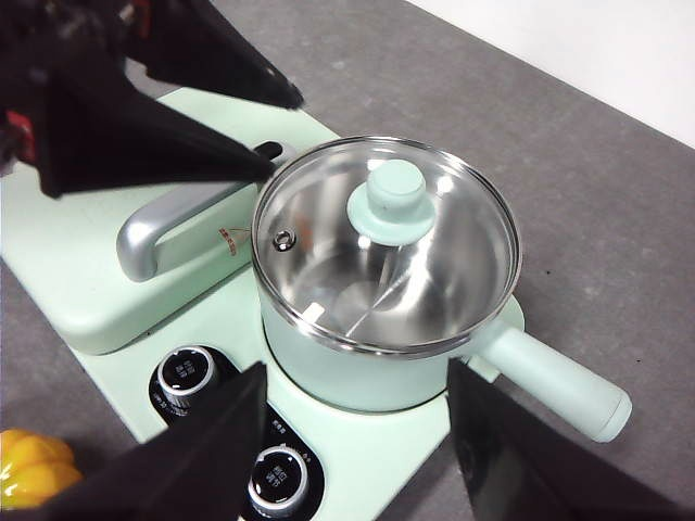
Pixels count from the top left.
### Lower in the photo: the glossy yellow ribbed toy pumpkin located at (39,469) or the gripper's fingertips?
In the photo, the glossy yellow ribbed toy pumpkin located at (39,469) appears lower than the gripper's fingertips.

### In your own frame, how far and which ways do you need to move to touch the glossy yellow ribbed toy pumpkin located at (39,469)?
0.184 metres left, 0.144 metres down and 0.116 metres forward from the fingertips.

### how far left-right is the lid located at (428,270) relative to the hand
Around 0.050 metres right.

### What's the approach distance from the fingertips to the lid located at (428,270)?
Approximately 0.211 metres.

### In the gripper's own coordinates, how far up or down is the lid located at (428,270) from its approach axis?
In gripper coordinates, the vertical correction needed to align with the lid located at (428,270) is 0.059 metres down.

